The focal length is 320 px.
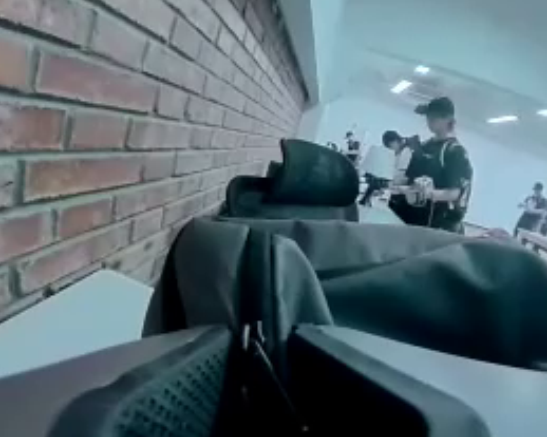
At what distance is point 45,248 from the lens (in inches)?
13.42

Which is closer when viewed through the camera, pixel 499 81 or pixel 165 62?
pixel 165 62

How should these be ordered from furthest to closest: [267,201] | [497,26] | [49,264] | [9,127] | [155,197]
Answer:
1. [497,26]
2. [267,201]
3. [155,197]
4. [49,264]
5. [9,127]

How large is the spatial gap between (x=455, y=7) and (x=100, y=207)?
129.95 inches

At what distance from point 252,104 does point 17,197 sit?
90.0cm

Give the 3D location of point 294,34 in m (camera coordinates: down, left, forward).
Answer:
(-0.716, -0.088, 1.119)

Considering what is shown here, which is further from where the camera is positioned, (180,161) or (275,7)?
(275,7)

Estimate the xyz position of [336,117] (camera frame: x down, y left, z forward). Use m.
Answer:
(-1.252, -0.799, 3.800)

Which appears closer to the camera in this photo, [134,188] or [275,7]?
[134,188]

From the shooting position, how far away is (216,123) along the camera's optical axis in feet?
2.568

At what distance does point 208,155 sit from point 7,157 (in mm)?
570

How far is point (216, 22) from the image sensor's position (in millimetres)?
581

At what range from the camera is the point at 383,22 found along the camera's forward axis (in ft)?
8.329

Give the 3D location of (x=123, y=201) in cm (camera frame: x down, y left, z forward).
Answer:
(-2.3, 24.1, 48.4)

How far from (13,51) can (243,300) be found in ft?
0.975

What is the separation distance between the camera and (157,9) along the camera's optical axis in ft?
1.262

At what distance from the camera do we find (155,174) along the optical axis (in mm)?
558

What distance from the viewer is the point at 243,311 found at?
0.113 m

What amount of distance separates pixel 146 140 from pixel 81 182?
0.152m

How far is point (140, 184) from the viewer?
51.8cm

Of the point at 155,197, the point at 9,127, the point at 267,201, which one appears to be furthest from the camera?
the point at 267,201

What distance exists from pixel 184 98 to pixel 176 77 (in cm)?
6.2

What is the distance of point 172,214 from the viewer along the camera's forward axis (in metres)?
0.691
